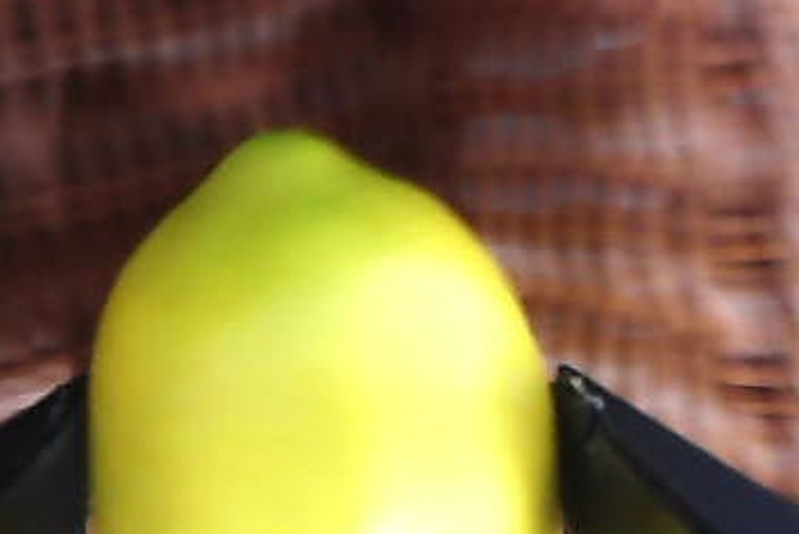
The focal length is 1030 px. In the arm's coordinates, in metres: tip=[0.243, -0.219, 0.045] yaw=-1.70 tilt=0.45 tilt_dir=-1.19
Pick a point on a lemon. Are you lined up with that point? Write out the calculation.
Lemon: pixel (321, 446)
Where the gripper would land: (325, 405)
Offset right in the image ≈ -0.012 m
Offset up in the image ≈ 0.007 m, ignoring height (the point only appears below the landing spot because of the viewpoint)
Image right, in the arm's axes = (cos(yaw), sin(yaw)) = (cos(-1.70), sin(-1.70)) = (-0.129, -0.992)
Image up, in the arm's axes = (-sin(yaw), cos(yaw)) = (0.992, -0.129)
Move = offset right × image right + offset up × image up = -0.012 × (-0.129, -0.992) + 0.007 × (0.992, -0.129) = (0.008, 0.011) m
New position = tip + move = (0.243, -0.219) + (0.008, 0.011) = (0.251, -0.208) m
Distance to move = √(0.008² + 0.011²) = 0.014 m
Lined up (within 0.02 m)? 0.014 < 0.02, so yes
